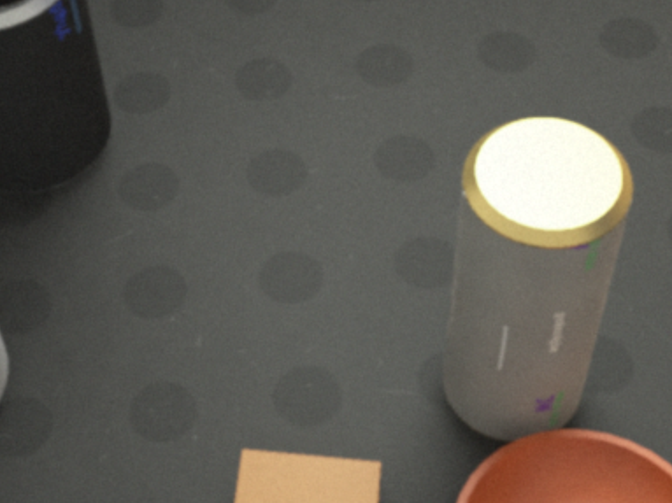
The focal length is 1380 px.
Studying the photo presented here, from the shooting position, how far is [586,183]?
1.458 ft

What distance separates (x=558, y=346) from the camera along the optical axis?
483 millimetres

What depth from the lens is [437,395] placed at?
55.4 centimetres

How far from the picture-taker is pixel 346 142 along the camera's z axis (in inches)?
24.82

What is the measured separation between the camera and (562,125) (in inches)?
18.05

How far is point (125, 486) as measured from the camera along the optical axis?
530 millimetres

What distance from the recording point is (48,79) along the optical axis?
0.561 meters

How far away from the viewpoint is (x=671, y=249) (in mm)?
594

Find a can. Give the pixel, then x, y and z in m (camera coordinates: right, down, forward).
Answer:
[532,274], at (0.062, 0.007, 0.448)
